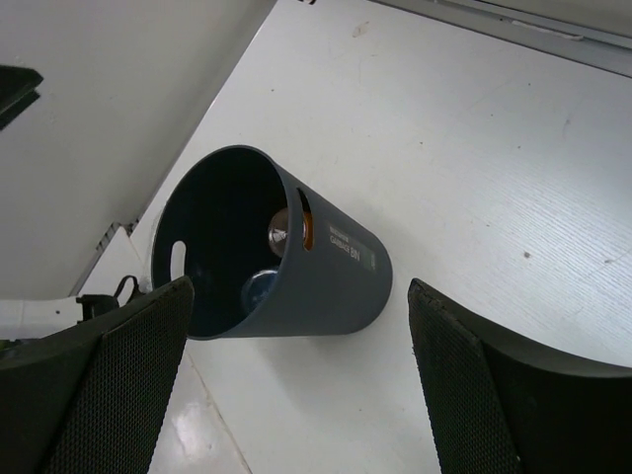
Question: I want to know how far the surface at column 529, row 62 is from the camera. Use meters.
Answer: 0.481

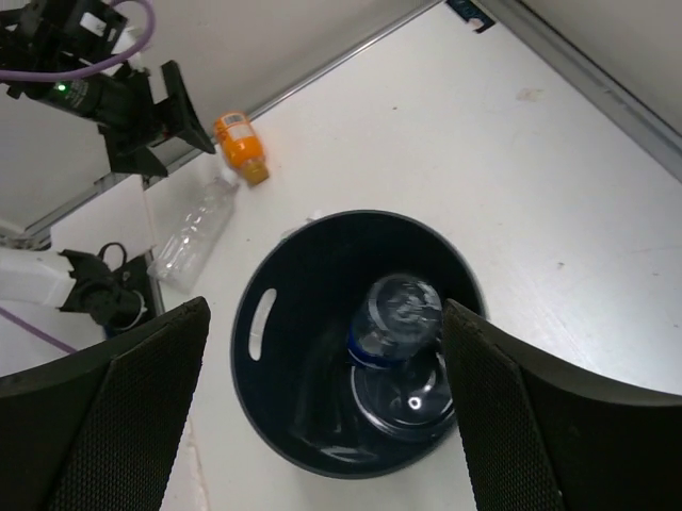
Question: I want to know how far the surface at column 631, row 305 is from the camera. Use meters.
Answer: 0.457

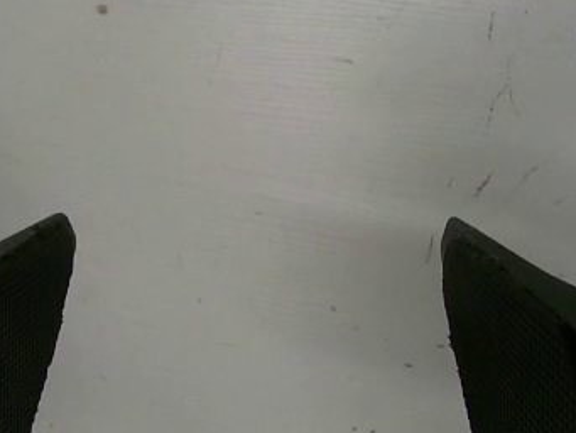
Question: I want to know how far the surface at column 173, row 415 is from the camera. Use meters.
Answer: 0.433

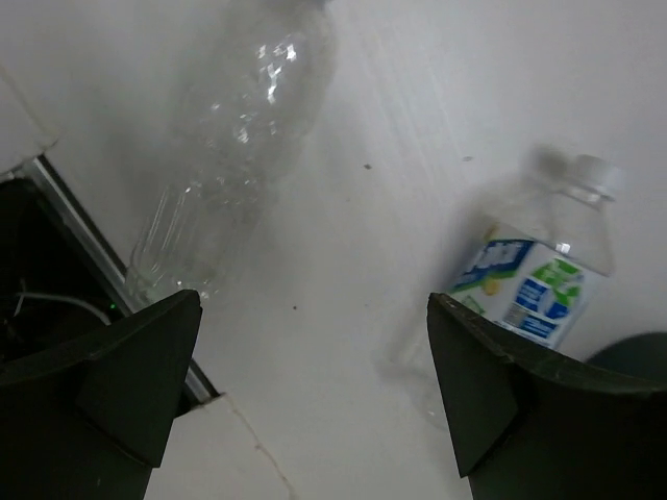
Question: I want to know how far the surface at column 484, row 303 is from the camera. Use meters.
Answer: 0.252

